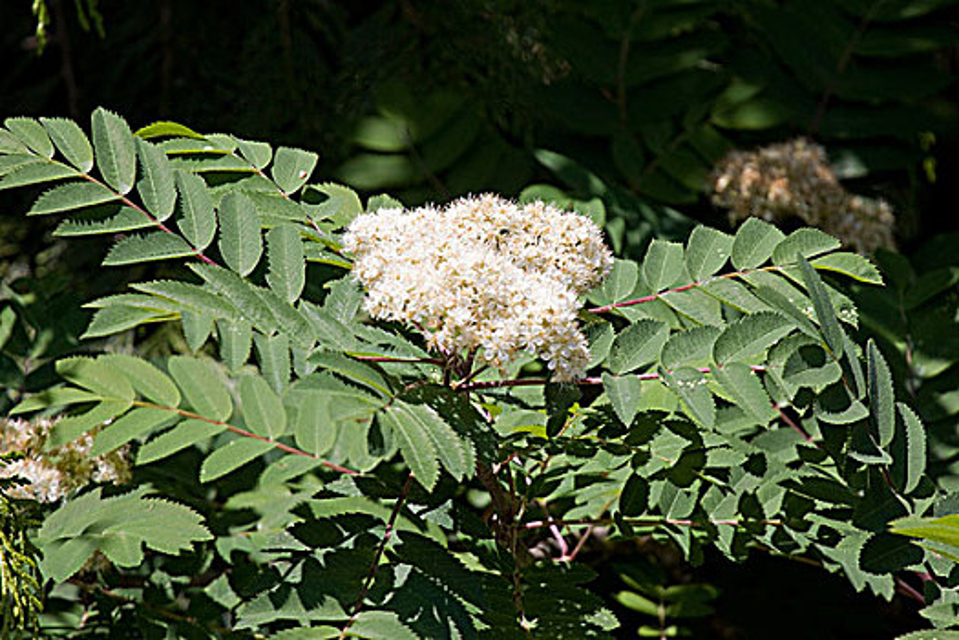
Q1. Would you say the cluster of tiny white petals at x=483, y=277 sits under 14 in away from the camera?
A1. No

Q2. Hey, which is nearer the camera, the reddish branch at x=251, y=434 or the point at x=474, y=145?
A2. When the reddish branch at x=251, y=434 and the point at x=474, y=145 are compared by distance to the camera, the closer is the reddish branch at x=251, y=434.

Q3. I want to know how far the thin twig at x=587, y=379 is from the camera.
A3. Along the camera's viewing axis, the thin twig at x=587, y=379 is 50.6 cm out.

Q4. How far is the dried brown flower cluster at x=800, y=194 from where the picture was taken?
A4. Looking through the camera, the dried brown flower cluster at x=800, y=194 is about 79.1 cm away.

